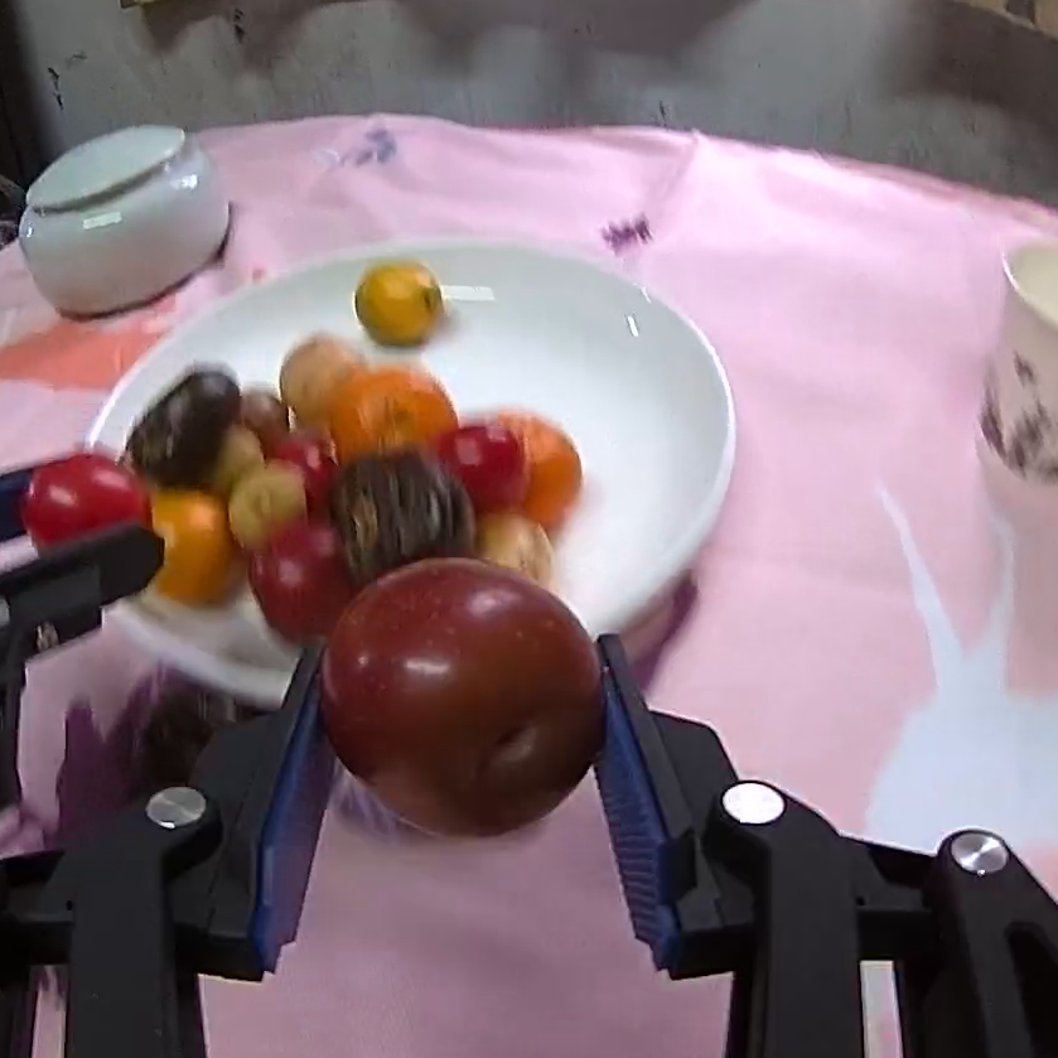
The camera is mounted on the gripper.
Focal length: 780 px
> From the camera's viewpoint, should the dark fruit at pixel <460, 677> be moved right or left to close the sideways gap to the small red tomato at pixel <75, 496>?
Left.
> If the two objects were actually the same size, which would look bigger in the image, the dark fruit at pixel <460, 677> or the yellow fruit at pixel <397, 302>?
The dark fruit.
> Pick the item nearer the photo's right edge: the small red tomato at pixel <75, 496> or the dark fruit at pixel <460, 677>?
The dark fruit.
